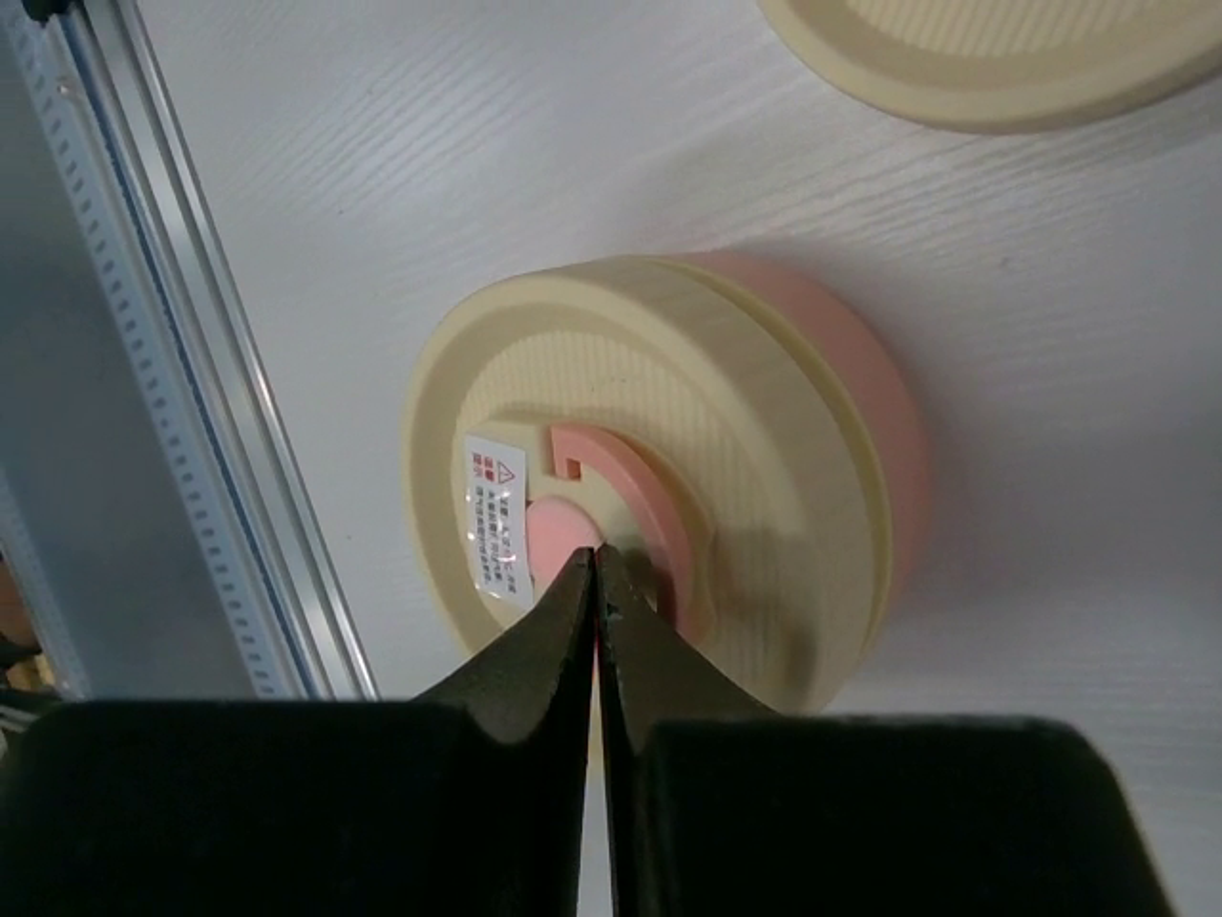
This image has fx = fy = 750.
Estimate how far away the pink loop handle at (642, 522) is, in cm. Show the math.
Actual span ≈ 4.0 cm
Opposite edges: (568, 424), (692, 589)
Span in pixels = sqrt((692 - 568)^2 + (589 - 424)^2) = 206 px
Distance = focal length * actual span / span in pixels = 750 * 4.0 / 206 = 14.6 cm
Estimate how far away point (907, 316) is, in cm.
16.9
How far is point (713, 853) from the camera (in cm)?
3.0
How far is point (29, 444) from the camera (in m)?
0.58
